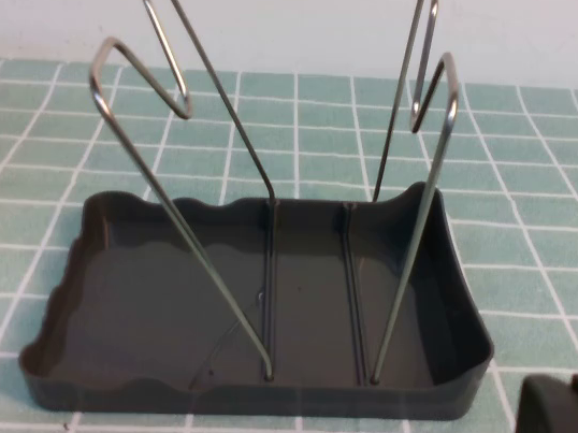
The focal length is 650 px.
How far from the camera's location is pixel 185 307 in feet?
1.177

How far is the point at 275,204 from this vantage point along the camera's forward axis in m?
0.414

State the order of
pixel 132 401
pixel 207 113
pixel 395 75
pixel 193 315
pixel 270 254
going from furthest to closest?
pixel 395 75
pixel 207 113
pixel 270 254
pixel 193 315
pixel 132 401

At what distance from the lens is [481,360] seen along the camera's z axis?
1.024ft

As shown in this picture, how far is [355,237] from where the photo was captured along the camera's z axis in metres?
0.426

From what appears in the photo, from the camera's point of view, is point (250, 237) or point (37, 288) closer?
point (37, 288)

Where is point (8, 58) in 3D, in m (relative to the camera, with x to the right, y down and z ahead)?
(-0.242, -0.136, 0.582)

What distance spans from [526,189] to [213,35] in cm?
30.0

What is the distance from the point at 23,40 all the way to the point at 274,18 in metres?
0.217

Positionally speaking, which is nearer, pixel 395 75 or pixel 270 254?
pixel 270 254

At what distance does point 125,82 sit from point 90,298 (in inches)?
10.33

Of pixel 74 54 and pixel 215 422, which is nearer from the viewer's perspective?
pixel 215 422

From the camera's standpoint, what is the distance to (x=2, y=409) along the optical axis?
0.965ft

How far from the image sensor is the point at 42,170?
1.484 feet

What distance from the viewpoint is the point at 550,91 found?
0.622 metres

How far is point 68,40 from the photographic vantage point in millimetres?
582

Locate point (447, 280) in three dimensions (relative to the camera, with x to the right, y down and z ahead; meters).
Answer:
(0.093, 0.038, 0.377)

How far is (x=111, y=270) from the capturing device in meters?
0.375

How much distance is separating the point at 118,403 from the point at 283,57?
0.394 metres

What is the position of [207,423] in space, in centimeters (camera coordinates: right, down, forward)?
(-3.7, 9.6, 29.9)

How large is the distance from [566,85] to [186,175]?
393mm

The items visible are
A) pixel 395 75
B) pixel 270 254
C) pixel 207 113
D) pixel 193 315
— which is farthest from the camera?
pixel 395 75

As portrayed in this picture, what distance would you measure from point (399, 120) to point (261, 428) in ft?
1.088
